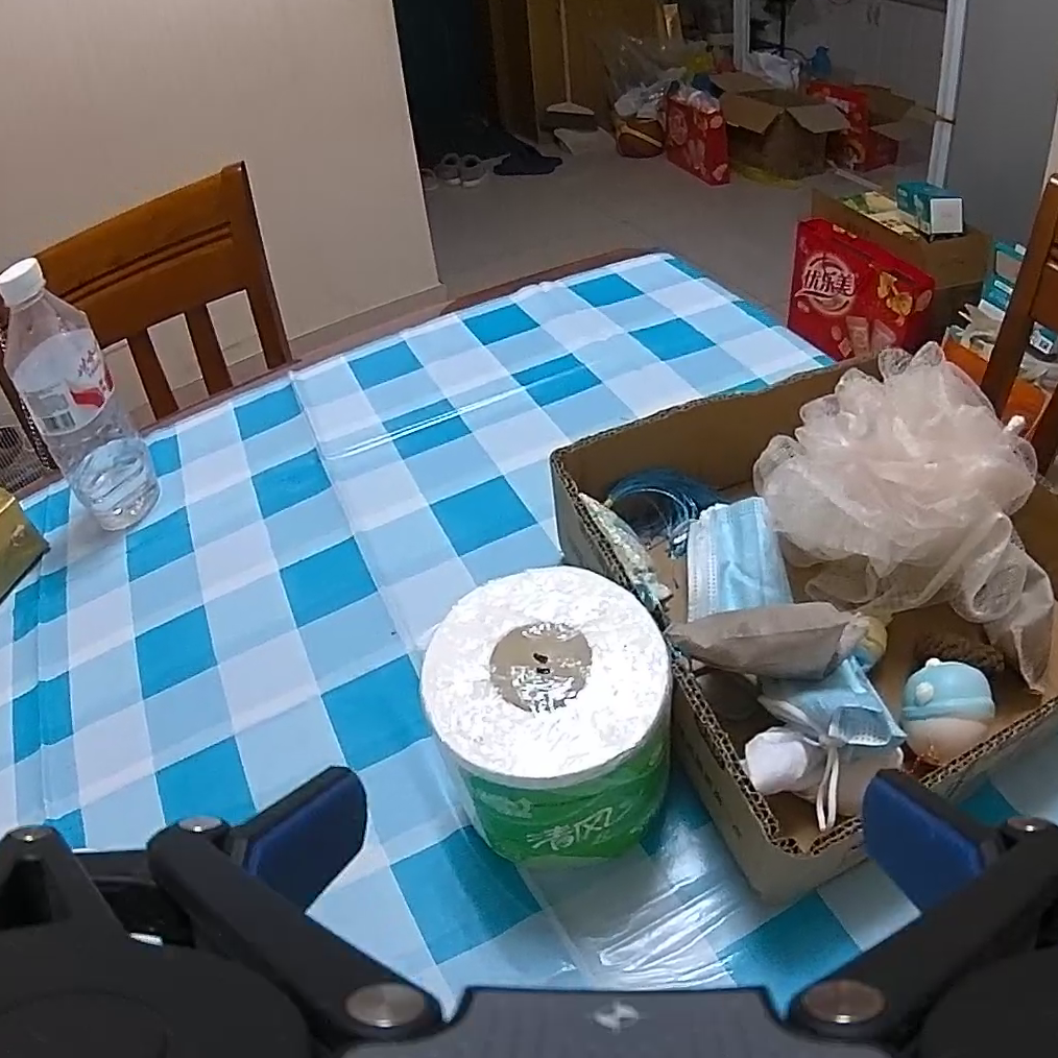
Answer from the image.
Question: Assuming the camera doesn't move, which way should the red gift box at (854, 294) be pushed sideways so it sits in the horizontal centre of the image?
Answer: left

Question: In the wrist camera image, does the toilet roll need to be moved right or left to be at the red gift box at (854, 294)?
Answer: right

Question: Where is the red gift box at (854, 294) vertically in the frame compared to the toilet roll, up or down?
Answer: up

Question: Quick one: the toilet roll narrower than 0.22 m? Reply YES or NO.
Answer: YES

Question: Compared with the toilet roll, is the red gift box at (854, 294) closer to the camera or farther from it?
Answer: farther

